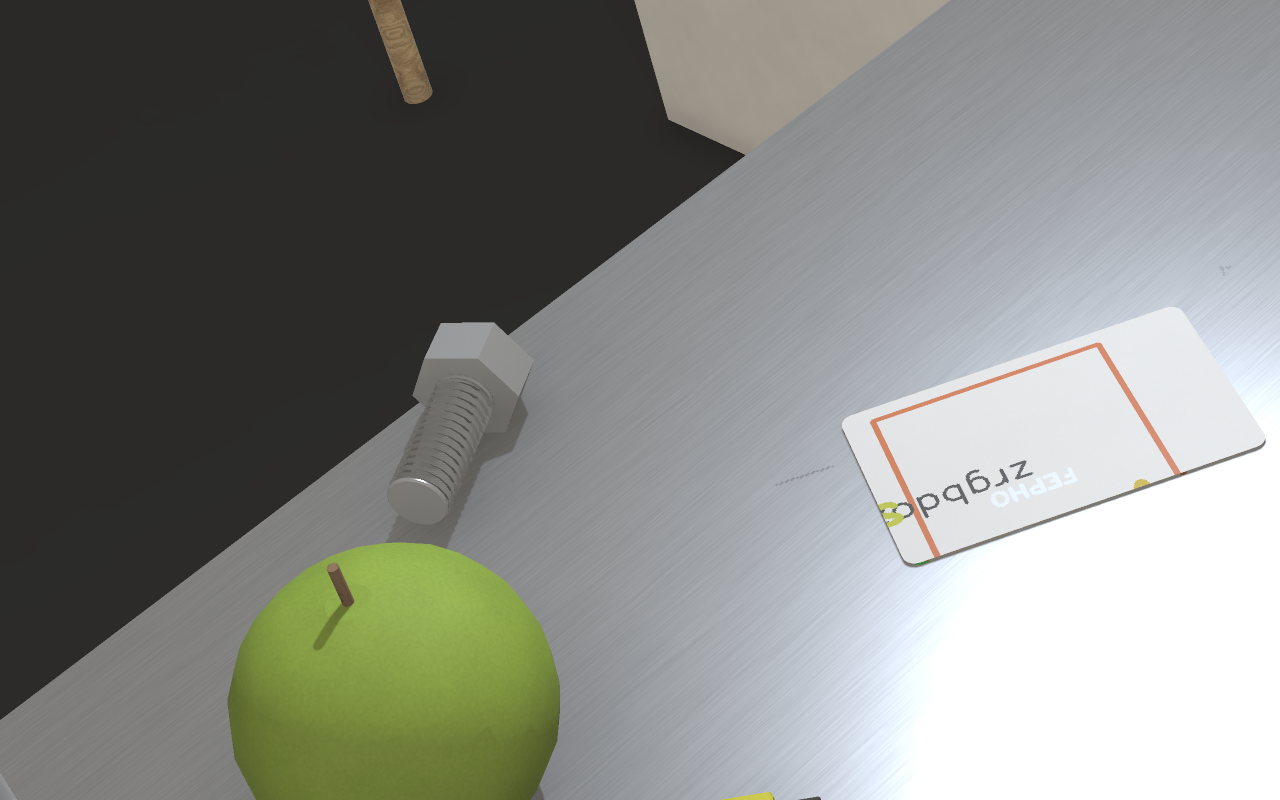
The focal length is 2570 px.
- the bolt located at (456, 414) z distance from camera (millimetres): 620
- viewer distance to the card located at (1049, 435) (millimetres): 592
- pixel (1274, 287) / the card located at (1049, 435) distance (millimetres): 70
- camera depth of pixel (1131, 320) (millimetres): 614
- proximity winner pixel (1274, 287) vs pixel (504, 109): pixel (1274, 287)
- measured depth of pixel (1277, 752) (millimetres): 511
- measured depth of pixel (133, 104) (millimetres): 2546
